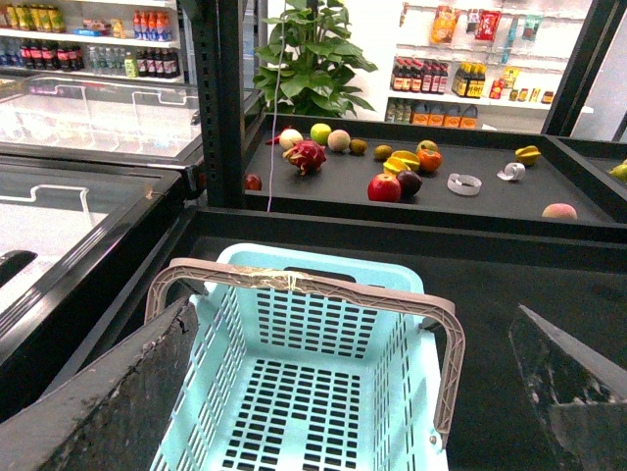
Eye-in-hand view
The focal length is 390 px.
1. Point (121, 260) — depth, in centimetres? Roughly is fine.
65
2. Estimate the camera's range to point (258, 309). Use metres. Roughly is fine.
0.63
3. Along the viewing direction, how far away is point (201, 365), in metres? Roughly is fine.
0.47
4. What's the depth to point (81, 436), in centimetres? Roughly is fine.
6
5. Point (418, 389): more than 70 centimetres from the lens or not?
No
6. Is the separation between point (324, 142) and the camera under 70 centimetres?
No
